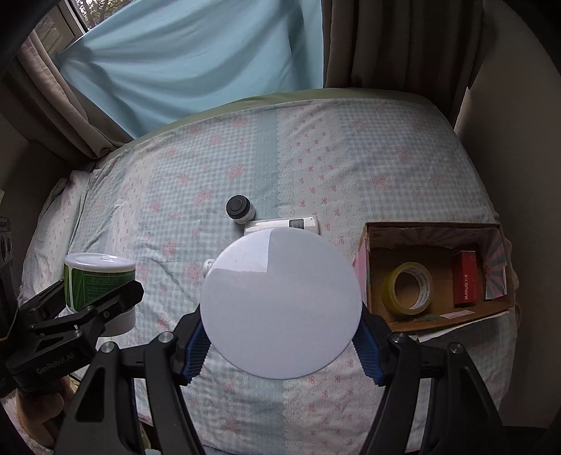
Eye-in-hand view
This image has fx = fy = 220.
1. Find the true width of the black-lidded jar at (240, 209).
5 cm
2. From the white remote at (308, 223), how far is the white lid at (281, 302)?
36 cm
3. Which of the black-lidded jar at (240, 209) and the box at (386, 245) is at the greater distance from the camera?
The black-lidded jar
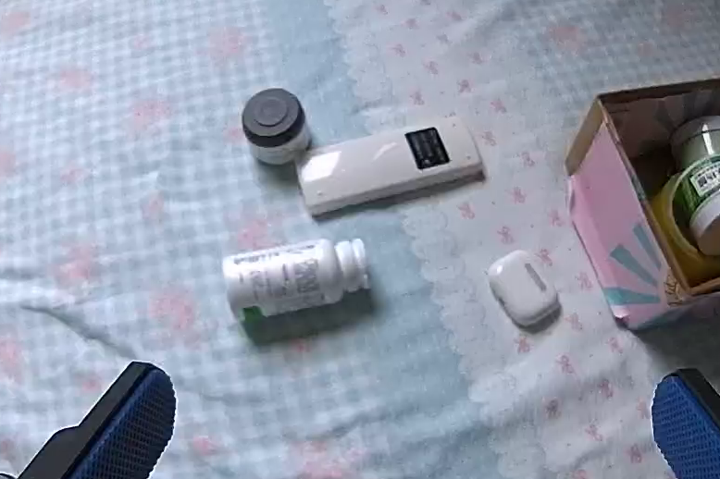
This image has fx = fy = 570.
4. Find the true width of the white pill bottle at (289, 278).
5 cm
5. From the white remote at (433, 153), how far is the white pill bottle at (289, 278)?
17 cm
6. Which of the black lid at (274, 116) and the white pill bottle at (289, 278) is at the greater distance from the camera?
The black lid
